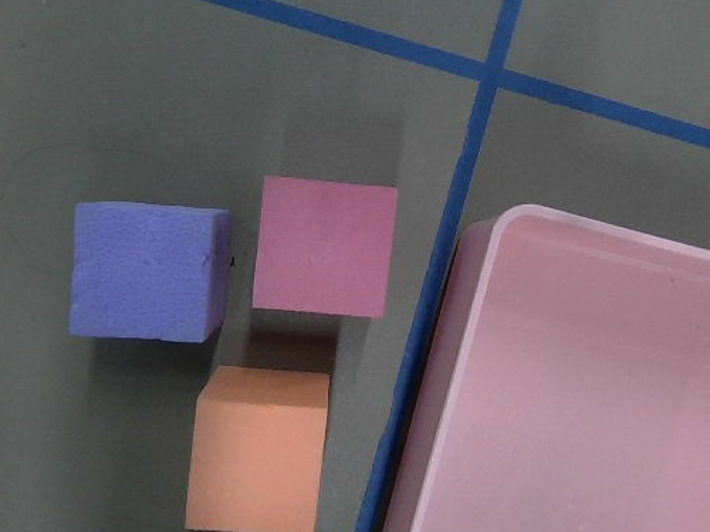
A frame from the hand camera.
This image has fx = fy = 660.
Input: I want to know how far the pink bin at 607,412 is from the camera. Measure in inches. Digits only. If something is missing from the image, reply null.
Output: 14.5
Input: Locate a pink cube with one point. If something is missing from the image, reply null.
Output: 325,246
